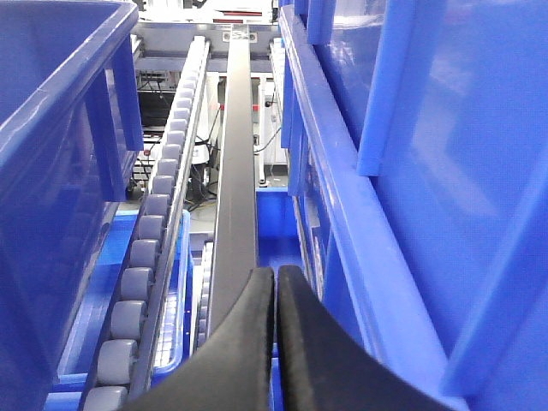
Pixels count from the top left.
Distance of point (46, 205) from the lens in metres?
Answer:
About 0.273 m from the camera.
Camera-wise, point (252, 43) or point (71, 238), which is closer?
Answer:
Point (71, 238) is nearer the lens.
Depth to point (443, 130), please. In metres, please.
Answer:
0.129 m or so.
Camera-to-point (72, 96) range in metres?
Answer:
Looks like 0.270 m.
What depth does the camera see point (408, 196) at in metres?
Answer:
It's roughly 0.156 m from the lens.
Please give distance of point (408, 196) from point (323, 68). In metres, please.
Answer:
0.201 m or so.
